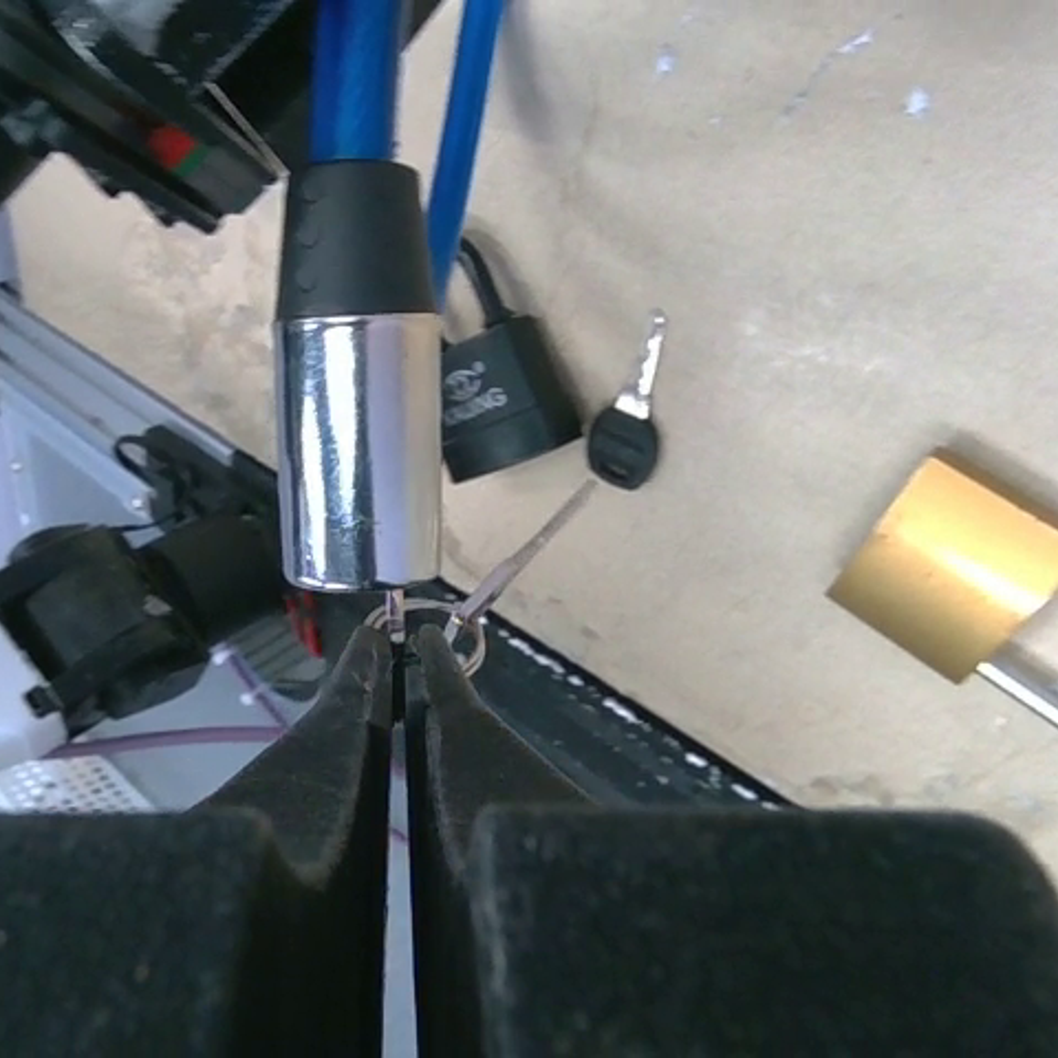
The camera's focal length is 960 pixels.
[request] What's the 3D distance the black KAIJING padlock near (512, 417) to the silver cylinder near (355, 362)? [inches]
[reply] 8.1 inches
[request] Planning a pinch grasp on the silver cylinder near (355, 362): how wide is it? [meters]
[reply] 0.023 meters
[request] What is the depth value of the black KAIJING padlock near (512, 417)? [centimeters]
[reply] 33.5 centimeters
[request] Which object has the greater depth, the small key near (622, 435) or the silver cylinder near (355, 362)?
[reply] The small key
